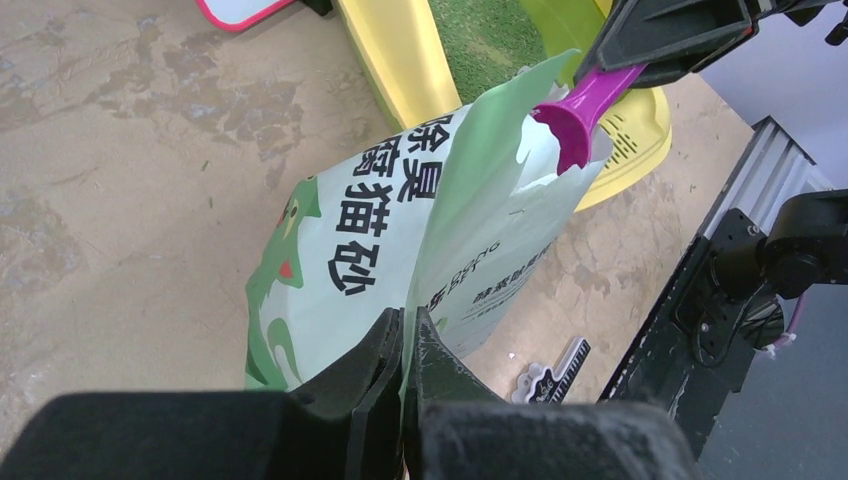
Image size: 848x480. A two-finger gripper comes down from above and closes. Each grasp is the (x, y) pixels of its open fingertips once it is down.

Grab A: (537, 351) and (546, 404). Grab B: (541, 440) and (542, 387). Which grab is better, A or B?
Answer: A

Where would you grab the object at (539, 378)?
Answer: [[540, 356], [543, 399]]

